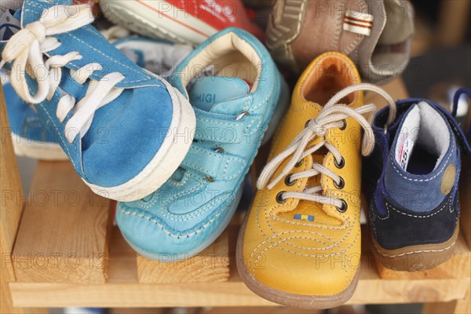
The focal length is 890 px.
For the yellow shoe located at 312,194, the width is 5.5 centimeters.
The vector from the turquoise shoe located at 215,148 to the yellow shoe located at 312,194 has a length of 5.8 centimeters.
In the real world, the longest dimension of the turquoise shoe located at 215,148 is about 12.9 centimeters.
